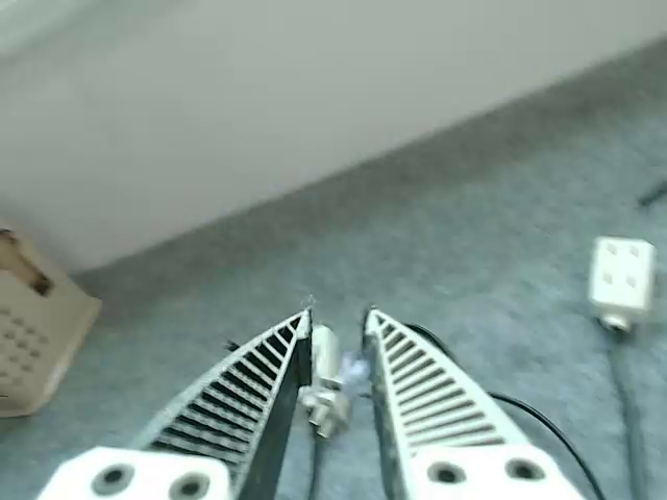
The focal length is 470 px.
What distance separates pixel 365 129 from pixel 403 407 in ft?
1.53

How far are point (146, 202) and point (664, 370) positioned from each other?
54.9cm

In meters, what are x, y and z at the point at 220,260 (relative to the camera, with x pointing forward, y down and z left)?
(0.487, 0.010, 0.116)

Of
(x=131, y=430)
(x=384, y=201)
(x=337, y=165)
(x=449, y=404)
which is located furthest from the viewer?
(x=337, y=165)

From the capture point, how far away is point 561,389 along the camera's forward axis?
0.27m

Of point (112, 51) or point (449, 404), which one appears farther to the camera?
point (112, 51)

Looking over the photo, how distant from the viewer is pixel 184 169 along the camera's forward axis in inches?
22.08

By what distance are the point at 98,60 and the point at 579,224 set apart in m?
0.47

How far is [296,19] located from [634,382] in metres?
0.40

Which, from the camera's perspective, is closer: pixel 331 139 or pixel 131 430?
pixel 131 430

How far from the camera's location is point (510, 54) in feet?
1.53

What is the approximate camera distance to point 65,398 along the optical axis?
1.377 feet

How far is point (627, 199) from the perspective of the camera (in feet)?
1.15

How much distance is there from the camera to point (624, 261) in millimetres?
292

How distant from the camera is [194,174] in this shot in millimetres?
567

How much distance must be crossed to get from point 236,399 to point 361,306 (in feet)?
0.90

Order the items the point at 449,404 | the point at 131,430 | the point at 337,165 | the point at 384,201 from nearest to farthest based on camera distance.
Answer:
the point at 449,404
the point at 131,430
the point at 384,201
the point at 337,165

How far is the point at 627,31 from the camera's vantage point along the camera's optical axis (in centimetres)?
45.2

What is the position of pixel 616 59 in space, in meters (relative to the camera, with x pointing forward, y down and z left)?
(0.483, -0.196, -0.291)

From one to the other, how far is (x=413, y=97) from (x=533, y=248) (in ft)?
0.75

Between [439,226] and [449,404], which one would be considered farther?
[439,226]

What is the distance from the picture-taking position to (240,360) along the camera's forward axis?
0.11 meters

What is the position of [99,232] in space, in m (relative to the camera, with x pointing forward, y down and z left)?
(0.624, -0.025, 0.308)
